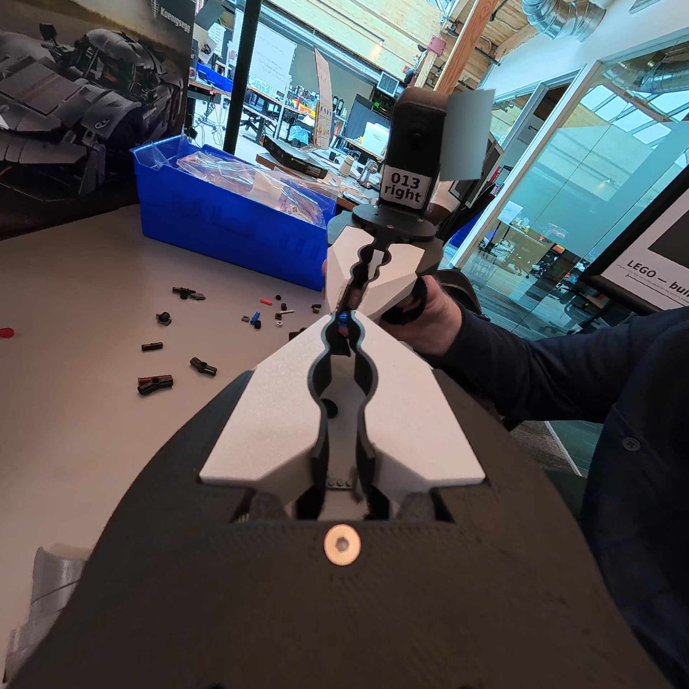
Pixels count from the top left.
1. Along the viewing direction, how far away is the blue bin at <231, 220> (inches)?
15.2
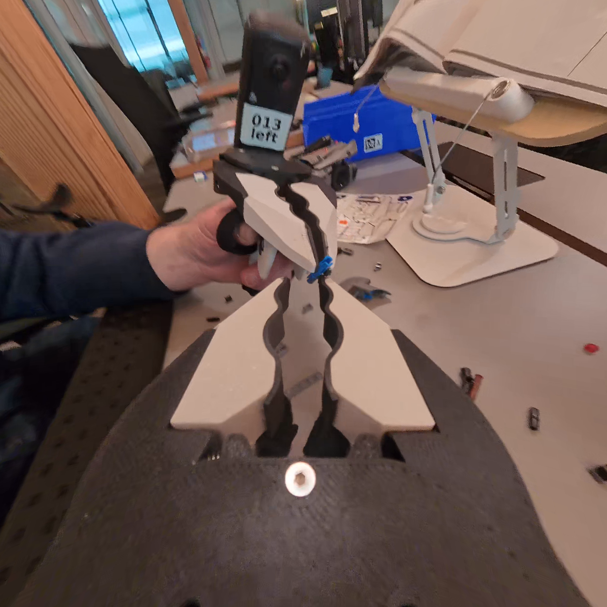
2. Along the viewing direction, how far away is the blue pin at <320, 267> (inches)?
5.2
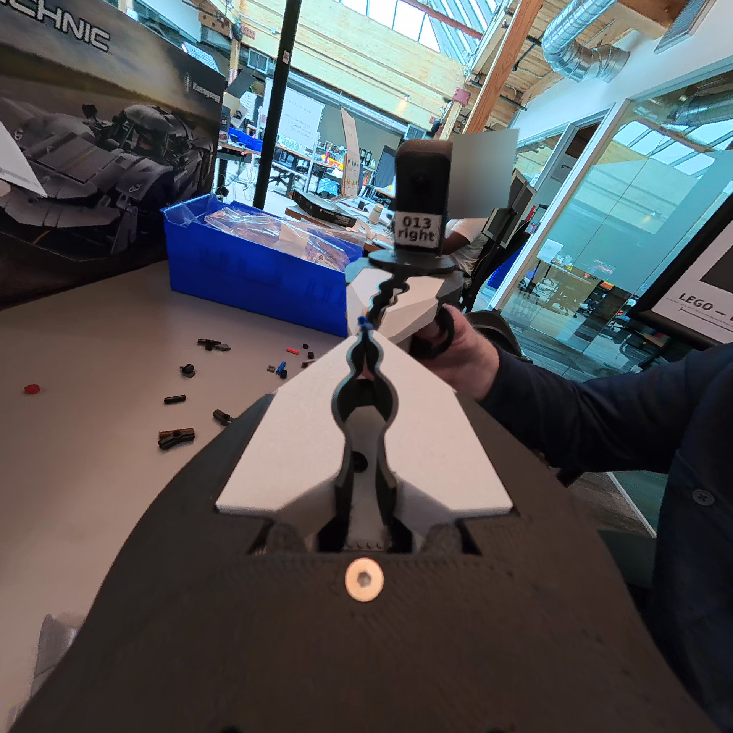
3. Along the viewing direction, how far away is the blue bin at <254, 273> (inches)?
16.3
